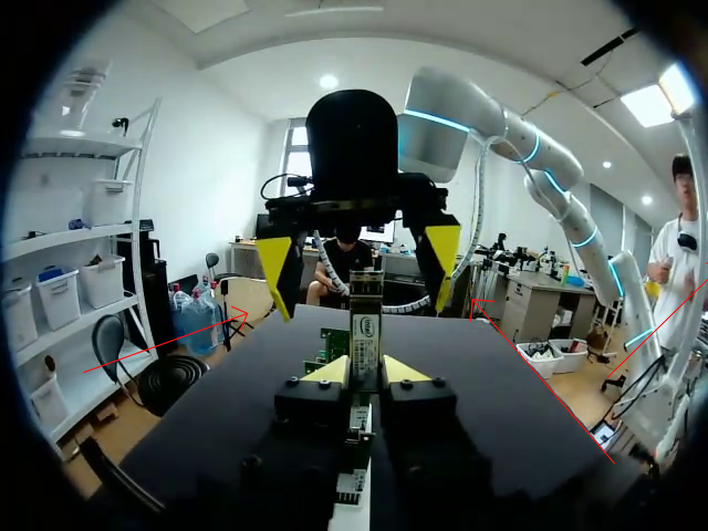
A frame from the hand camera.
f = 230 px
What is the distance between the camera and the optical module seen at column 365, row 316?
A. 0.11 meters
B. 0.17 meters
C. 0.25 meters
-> A. 0.11 meters
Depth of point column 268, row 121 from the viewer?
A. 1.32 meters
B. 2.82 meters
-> B. 2.82 meters
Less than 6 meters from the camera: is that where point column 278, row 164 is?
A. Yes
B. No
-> A. Yes
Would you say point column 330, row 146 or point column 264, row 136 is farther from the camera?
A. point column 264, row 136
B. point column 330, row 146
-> A. point column 264, row 136
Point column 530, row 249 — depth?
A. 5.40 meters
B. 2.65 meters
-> B. 2.65 meters
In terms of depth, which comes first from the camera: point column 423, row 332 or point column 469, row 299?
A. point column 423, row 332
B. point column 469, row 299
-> A. point column 423, row 332
